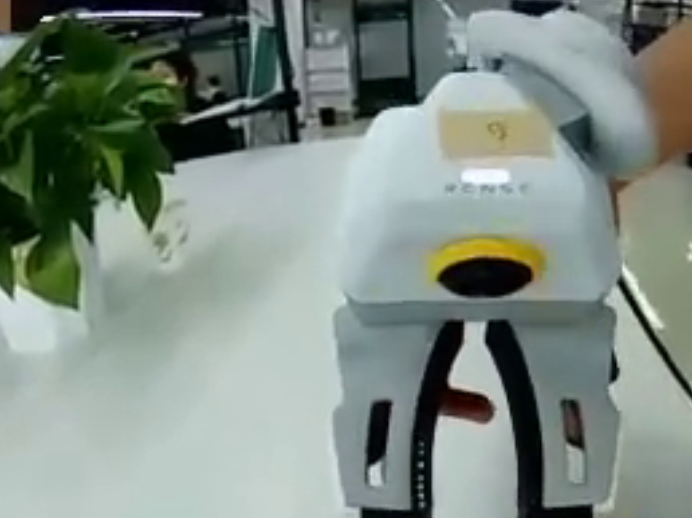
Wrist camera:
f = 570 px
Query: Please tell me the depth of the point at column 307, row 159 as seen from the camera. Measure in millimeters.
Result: 1390 millimeters.
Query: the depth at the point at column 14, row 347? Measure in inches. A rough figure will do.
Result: 23 inches.
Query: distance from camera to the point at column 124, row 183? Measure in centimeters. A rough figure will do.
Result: 52 centimeters.
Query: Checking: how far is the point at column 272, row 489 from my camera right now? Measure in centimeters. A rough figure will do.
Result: 32 centimeters.
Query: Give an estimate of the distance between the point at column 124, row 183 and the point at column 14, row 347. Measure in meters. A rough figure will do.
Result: 0.24 meters.
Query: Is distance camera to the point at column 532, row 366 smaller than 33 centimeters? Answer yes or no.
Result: Yes.
